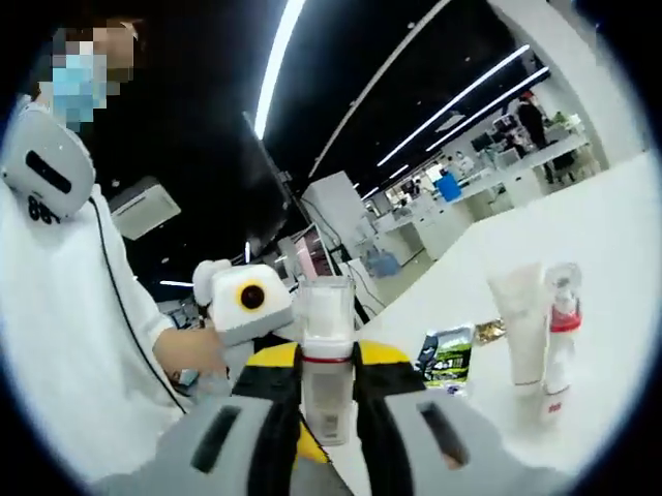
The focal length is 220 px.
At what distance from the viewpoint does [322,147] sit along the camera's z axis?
3.688 metres

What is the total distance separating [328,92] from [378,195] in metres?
3.744

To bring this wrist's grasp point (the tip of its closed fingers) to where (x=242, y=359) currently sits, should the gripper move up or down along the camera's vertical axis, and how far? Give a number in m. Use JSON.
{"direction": "down", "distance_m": 0.040}

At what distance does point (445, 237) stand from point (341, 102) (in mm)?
2380

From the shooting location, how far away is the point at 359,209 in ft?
15.559

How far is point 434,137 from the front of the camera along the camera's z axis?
188.37 inches

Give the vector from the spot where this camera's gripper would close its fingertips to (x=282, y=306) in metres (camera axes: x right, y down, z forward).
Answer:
(-0.053, -0.001, 0.061)

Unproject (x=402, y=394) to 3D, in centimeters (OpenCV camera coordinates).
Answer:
(2.7, 5.5, 6.3)

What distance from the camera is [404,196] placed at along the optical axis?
5.395 metres

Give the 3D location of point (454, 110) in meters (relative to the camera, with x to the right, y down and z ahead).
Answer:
(2.960, -3.228, 3.739)

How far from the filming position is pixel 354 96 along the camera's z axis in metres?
2.571

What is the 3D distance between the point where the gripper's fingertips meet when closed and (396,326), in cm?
48.8

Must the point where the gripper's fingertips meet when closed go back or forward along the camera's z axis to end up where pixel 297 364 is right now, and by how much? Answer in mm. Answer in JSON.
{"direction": "back", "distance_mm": 38}

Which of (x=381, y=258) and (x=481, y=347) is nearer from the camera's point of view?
(x=481, y=347)

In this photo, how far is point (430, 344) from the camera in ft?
1.251

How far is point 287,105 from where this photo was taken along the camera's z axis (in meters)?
2.275

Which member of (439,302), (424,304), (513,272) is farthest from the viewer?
(424,304)

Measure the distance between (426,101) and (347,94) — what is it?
1956 mm

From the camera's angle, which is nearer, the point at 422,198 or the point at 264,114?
the point at 264,114

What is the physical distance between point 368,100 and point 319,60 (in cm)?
133.4

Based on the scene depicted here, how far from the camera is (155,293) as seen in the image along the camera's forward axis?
4290mm

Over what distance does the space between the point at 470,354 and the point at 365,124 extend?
159.60 inches

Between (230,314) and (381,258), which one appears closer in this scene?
(230,314)

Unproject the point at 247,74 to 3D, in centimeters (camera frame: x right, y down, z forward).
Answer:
(-77.2, -162.7, 146.6)

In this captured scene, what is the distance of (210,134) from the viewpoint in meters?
1.967

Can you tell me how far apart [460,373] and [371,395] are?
12.21 inches

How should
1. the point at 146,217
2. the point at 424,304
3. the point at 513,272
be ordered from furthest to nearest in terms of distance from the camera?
1. the point at 146,217
2. the point at 424,304
3. the point at 513,272
